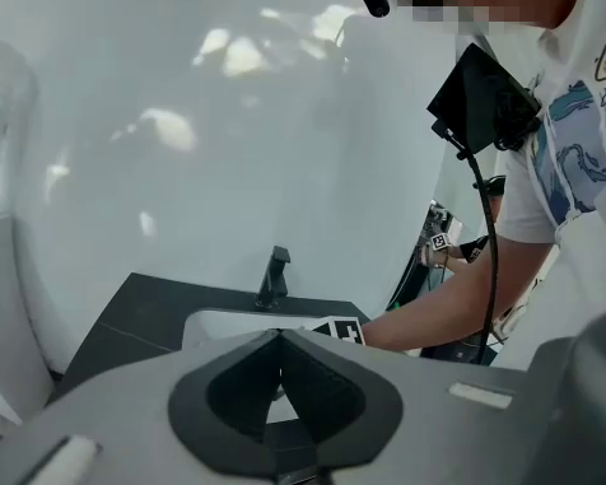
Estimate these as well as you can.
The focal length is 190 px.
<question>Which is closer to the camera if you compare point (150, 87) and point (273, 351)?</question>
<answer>Point (273, 351).</answer>
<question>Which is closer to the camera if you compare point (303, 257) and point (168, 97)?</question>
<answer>Point (168, 97).</answer>
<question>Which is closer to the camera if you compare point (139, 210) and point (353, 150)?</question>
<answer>Point (139, 210).</answer>
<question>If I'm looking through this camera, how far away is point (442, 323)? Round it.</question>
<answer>About 24 centimeters.</answer>
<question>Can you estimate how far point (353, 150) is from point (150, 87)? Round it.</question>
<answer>About 61 centimeters.</answer>
